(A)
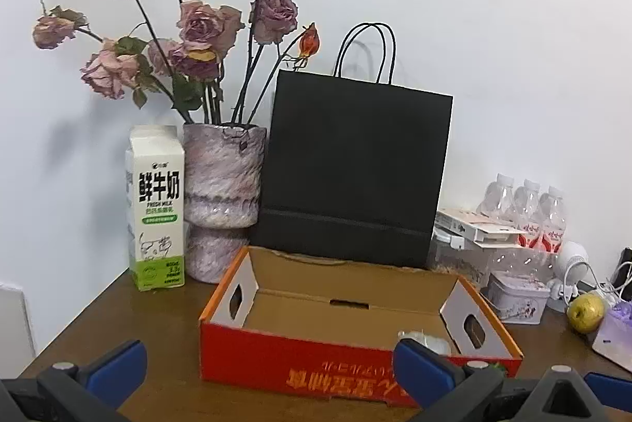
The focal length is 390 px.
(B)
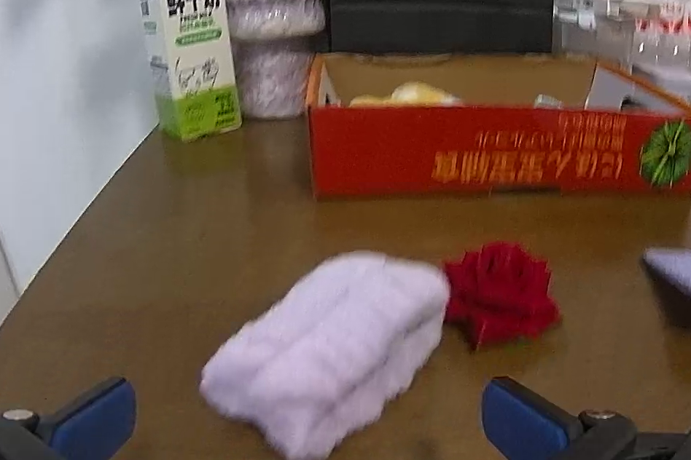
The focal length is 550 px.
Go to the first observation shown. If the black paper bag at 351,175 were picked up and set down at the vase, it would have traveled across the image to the left.
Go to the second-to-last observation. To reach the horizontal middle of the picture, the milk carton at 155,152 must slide right.
